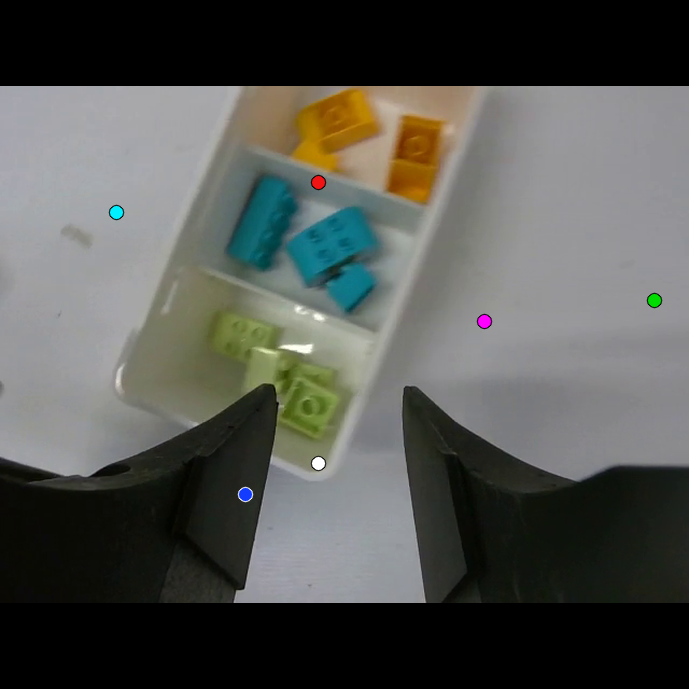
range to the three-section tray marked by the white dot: 25 cm
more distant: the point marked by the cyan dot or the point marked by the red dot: the point marked by the cyan dot
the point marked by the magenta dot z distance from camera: 32 cm
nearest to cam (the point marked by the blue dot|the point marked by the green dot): the point marked by the blue dot
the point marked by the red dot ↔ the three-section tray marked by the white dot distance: 19 cm
